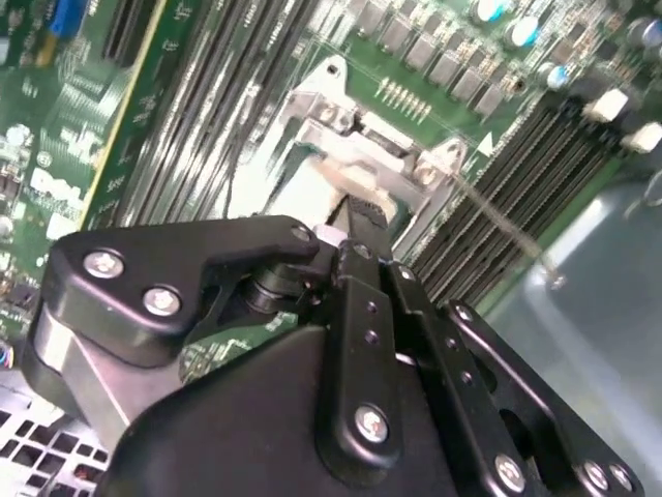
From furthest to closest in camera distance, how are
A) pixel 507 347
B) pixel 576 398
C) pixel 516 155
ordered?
pixel 516 155
pixel 576 398
pixel 507 347

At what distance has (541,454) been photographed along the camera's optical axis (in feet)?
0.304

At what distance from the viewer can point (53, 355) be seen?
2.89 inches

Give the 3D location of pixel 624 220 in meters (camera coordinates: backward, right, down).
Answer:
(-0.161, 0.117, -0.010)

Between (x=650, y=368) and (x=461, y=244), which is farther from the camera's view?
(x=461, y=244)

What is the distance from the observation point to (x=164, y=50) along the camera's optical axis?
0.421ft

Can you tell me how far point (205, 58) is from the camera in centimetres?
14.6

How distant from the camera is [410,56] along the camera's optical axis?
142 millimetres

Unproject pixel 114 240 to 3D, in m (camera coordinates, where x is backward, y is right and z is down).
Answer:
(-0.077, -0.041, -0.001)

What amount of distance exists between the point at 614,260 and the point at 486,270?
0.049 meters

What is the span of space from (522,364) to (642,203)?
0.096m

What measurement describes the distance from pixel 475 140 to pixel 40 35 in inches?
6.16

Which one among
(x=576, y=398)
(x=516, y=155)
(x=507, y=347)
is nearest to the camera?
(x=507, y=347)

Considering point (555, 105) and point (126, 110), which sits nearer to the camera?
point (126, 110)

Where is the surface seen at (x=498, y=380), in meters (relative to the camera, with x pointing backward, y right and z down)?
(-0.107, 0.044, 0.036)

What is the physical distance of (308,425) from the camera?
0.067 metres

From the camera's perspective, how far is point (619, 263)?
15.3 cm

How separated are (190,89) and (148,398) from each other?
0.120 metres

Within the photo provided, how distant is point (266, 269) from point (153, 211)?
8.8cm

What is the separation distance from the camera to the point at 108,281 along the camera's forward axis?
6.9cm

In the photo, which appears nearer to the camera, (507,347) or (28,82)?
(507,347)

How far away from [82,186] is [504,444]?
0.176 meters

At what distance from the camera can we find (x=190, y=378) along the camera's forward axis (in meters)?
0.203
